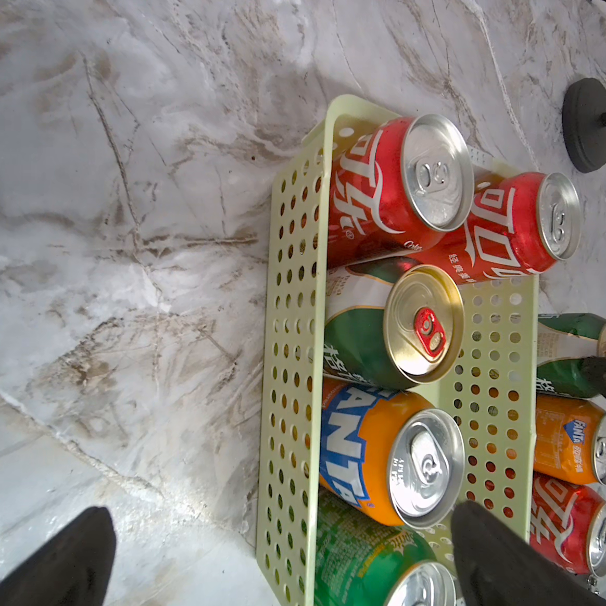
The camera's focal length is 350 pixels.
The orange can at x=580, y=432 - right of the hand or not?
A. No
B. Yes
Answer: B
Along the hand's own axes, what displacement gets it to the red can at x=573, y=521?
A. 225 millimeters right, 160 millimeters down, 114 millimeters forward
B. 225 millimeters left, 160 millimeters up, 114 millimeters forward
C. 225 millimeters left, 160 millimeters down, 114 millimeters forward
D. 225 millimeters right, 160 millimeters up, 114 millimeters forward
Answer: A
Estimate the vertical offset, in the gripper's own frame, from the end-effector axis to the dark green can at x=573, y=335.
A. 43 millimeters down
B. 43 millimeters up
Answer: A
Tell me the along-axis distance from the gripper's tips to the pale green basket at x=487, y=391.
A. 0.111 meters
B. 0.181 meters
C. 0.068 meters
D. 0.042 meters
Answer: B
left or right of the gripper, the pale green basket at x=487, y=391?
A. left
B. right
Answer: B
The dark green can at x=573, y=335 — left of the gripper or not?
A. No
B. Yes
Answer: A
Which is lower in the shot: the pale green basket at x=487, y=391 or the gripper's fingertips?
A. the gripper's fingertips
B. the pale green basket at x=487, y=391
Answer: A
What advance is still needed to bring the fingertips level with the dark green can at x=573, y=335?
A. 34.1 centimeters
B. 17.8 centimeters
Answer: B
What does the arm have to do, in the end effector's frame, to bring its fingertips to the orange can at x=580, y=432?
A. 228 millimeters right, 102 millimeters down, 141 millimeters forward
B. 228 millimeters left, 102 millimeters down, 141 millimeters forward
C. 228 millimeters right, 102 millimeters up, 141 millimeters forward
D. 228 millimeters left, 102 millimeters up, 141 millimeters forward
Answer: A
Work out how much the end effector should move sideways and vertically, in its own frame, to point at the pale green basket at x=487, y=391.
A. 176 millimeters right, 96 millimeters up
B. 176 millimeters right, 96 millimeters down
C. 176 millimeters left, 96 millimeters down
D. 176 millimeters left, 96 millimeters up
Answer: B
